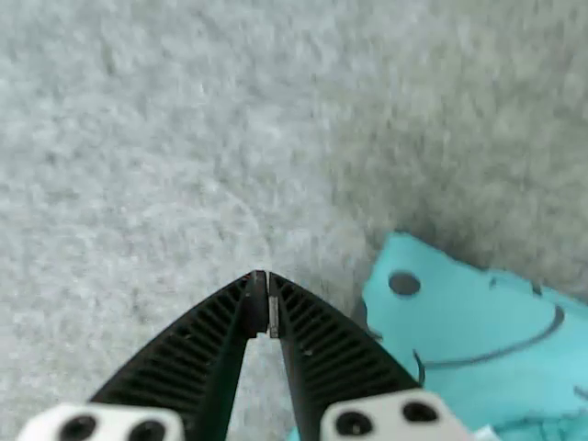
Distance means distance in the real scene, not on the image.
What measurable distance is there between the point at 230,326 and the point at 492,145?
0.106m

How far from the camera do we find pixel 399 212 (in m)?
0.153

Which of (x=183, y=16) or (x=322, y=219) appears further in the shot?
(x=322, y=219)

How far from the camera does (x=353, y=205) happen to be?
15.2 centimetres

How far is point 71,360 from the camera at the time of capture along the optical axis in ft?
0.600

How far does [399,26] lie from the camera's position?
128mm

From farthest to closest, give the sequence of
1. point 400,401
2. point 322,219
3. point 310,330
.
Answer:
point 322,219
point 310,330
point 400,401

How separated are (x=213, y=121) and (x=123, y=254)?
63 millimetres

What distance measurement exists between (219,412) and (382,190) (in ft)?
0.307

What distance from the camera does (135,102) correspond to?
0.449ft

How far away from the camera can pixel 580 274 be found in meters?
0.164

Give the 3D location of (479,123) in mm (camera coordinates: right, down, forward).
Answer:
(65, -30, 140)

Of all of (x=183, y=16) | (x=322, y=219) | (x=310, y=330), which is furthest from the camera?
(x=322, y=219)

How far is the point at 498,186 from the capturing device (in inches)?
5.86

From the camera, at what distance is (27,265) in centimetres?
16.2

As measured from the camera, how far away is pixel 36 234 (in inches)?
6.18

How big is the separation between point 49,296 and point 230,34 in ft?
0.407

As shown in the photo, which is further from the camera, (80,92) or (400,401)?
(80,92)

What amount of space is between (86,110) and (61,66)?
0.049ft

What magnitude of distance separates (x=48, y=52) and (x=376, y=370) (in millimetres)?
133

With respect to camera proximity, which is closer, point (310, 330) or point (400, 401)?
point (400, 401)

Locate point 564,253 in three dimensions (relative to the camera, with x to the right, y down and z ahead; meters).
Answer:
(0.107, 0.015, 0.160)

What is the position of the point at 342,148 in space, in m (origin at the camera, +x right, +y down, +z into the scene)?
(0.020, -0.023, 0.143)
